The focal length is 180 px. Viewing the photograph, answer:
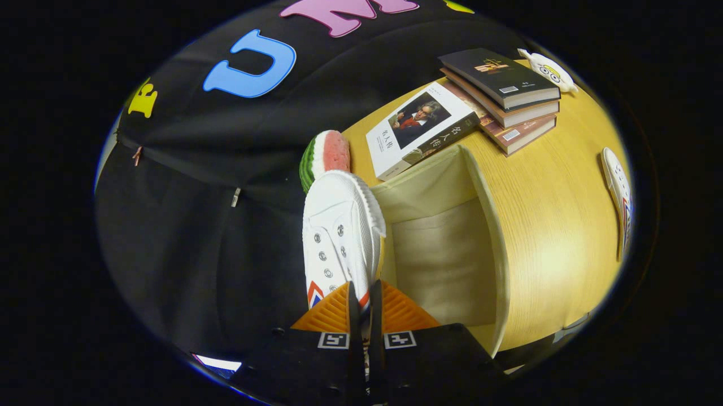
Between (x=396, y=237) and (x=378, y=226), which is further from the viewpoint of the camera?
(x=396, y=237)

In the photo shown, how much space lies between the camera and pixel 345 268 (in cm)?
13.7

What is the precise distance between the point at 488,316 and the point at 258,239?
1030mm

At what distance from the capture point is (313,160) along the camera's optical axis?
0.464 m

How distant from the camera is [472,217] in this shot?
11.17 inches

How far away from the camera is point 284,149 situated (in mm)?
755

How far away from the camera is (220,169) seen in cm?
72.1

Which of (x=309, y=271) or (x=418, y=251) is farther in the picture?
(x=418, y=251)

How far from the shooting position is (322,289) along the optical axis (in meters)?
0.149

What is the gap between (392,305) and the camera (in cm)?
9.7

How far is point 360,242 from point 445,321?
27.9 cm

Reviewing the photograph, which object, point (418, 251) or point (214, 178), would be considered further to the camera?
point (214, 178)

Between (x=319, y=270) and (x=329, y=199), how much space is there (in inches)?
2.88

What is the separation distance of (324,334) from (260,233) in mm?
1006

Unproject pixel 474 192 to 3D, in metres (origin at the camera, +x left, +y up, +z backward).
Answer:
(-0.173, 0.034, -0.260)

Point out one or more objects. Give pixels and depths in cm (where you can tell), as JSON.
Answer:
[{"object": "single book", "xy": [421, 130], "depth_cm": 33.9}, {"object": "wooden table", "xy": [553, 225]}, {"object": "watermelon-slice toy", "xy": [324, 158], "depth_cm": 45.8}, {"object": "storage box", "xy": [491, 237]}]

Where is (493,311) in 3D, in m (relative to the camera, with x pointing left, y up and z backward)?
(-0.208, -0.190, -0.204)

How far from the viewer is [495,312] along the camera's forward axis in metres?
0.201
